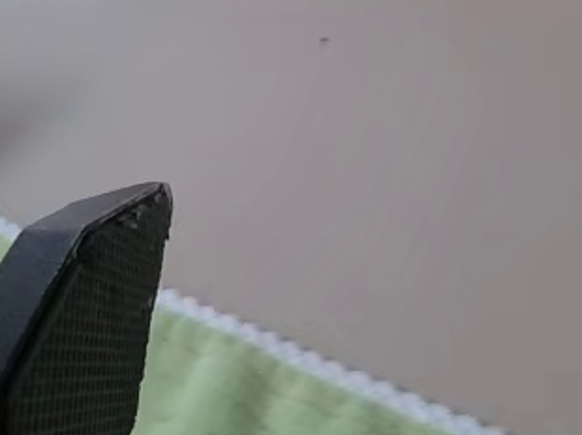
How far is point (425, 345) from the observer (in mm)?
243

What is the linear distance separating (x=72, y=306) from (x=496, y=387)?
0.18 meters

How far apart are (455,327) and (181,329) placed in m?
0.10

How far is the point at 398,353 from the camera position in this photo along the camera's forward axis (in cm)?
24.3

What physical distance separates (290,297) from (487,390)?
78 millimetres

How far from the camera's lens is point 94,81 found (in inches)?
16.39

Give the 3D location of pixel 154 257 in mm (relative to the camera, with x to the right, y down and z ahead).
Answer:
(-18, 5, 100)

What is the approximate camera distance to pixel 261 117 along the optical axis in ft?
1.18

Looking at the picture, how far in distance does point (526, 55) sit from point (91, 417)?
13.03 inches

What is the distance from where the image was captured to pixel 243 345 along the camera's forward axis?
256 millimetres

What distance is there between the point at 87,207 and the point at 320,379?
0.16m

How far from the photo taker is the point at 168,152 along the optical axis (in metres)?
0.35

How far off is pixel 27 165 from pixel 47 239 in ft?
1.01

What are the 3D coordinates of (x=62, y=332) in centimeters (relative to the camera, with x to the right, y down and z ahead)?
(-2.0, 1.0, 7.0)

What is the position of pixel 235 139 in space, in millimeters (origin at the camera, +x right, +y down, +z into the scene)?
(-25, -37, 349)

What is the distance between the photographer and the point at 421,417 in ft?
0.73

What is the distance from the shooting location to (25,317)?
2.63 inches

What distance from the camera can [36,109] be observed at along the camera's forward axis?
40.4 cm
